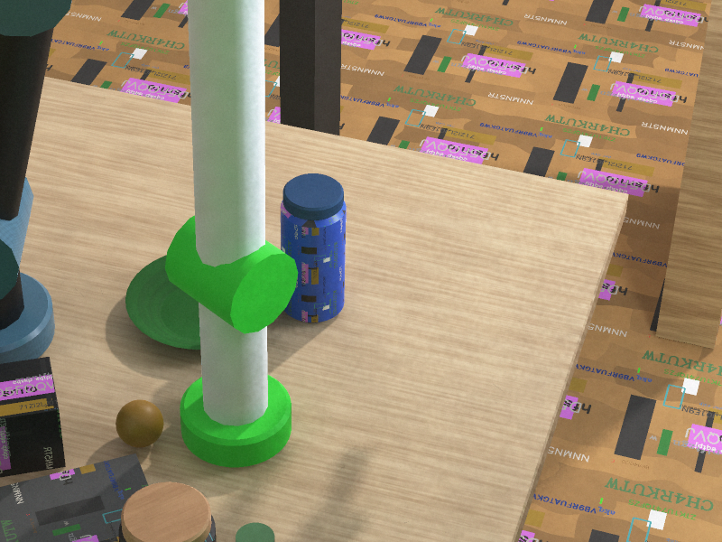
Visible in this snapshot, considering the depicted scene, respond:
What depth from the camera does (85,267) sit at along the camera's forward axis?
6.049 ft

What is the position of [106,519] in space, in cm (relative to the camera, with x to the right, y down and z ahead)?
(-21.8, 21.2, 156.4)

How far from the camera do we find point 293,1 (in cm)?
283.5

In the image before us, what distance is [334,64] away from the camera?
3.01 metres

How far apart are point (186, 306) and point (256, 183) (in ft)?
1.16

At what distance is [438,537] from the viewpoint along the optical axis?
62.11 inches

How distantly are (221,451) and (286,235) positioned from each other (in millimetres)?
226

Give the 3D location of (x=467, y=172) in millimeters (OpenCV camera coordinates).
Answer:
(115, -106, 1979)

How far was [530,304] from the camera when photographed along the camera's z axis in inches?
71.44

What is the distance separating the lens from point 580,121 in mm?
3442

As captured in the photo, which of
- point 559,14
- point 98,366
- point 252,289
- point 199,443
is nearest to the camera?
point 252,289

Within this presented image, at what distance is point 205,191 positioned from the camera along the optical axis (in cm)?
146.8

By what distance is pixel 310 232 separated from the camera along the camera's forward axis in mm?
1707

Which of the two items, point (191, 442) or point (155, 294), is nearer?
point (191, 442)

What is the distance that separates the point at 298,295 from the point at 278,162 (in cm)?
26.8

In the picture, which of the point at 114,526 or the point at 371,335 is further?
the point at 371,335

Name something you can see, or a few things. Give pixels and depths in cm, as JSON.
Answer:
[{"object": "jar", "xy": [315, 245], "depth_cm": 171.7}]

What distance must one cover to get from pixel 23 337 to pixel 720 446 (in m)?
1.40
